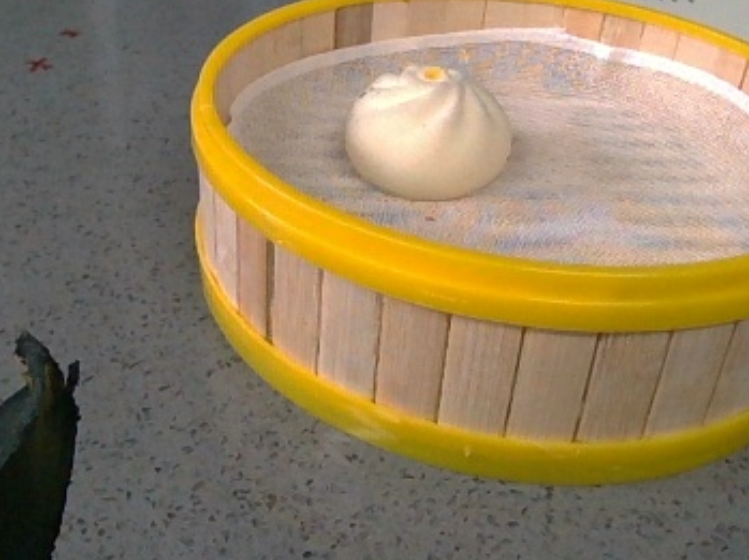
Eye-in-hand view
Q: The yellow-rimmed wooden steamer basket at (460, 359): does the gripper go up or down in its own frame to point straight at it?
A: down
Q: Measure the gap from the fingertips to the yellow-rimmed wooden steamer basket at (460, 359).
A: 11.1 cm
